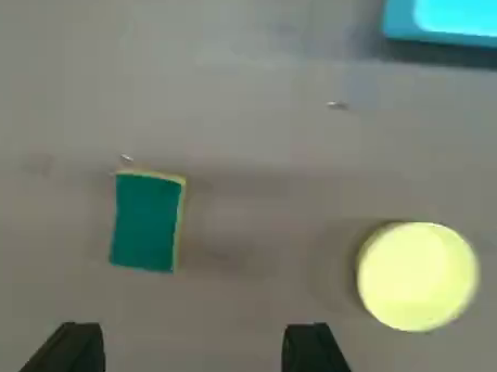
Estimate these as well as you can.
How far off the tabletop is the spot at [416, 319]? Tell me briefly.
The spot at [416, 319] is 1.5 inches above the tabletop.
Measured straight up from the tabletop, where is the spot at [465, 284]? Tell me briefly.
Relative to the tabletop, the height of the spot at [465, 284] is 1.5 inches.
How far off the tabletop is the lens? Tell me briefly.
The camera is 17.4 inches above the tabletop.
